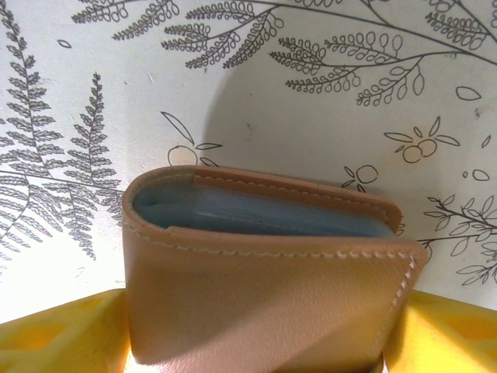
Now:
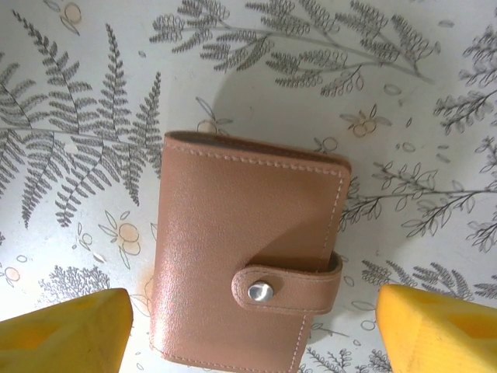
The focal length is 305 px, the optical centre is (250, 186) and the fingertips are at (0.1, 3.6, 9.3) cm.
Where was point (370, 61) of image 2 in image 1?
[439, 50]
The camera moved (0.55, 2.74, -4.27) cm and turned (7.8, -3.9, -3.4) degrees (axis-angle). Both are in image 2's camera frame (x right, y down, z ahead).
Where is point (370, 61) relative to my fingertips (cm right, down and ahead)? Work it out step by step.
Same point in image 1: (439, 50)
Lens distortion: small
With the camera's turn undone = (439, 50) rotated by (-7.8, 3.9, 3.4) degrees = (466, 104)
Shift in x = 466 - 370 = 96 px
Pixels from centre = 466 - 250 = 216 px
Depth = (focal length · move right - pixels from centre · move ahead) / shift = (305 · 0.55 - 216 · (-4.27)) / 96 = (167.75 - (-922.32)) / 96 = 1090.07 / 96 = 11.4 cm
Right of the camera = (x - centre x) · depth / focal length = (370 - 250) · 11.4 / 305 = 4.5 cm
Down from the camera = (y - centre y) · depth / focal length = (61 - 186) · 11.4 / 305 = -4.7 cm
Offset = (right, down, depth) - fingertips = (4.5, -4.7, 11.4) - (0.1, 3.6, 9.3) = (4.4, -8.3, 2.1) cm
If I closed now, would that point be between the fingertips? no
